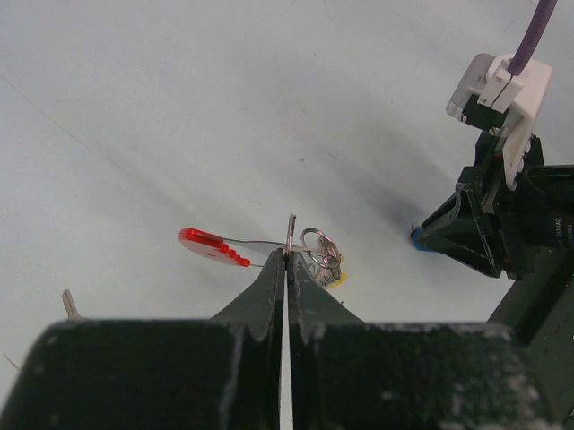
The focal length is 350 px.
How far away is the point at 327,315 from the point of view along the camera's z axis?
0.08m

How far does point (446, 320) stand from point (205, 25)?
425 mm

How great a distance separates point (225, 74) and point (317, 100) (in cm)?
11.0

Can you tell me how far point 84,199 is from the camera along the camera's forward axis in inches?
14.17

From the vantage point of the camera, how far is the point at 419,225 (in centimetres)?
36.3

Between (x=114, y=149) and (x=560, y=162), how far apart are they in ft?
1.61

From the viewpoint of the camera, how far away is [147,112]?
387 millimetres

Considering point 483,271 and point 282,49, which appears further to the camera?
point 282,49

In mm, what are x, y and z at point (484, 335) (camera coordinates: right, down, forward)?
(19, 12, 34)

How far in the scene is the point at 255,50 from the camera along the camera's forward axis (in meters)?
0.41

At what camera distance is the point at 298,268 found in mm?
120

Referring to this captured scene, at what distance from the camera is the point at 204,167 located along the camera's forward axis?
37.3 centimetres

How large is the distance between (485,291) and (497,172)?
17.3 centimetres

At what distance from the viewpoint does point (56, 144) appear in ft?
1.23

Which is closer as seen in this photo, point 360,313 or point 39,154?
point 360,313

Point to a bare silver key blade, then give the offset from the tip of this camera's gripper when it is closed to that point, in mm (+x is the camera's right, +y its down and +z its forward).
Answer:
[68,304], offset (-210, 65, 182)

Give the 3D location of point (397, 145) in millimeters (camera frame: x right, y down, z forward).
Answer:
(119, -80, 386)

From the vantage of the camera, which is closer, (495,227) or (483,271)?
(495,227)

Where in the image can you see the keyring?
(316, 255)
